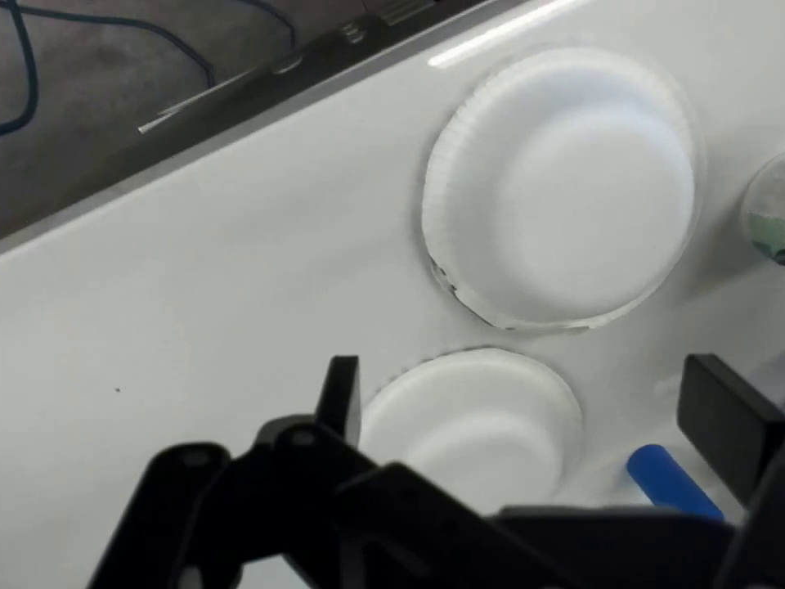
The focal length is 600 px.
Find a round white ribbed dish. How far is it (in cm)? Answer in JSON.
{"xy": [561, 199], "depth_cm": 27.5}
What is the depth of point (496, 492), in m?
0.343
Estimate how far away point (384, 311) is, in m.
0.326
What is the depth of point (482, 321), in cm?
34.2
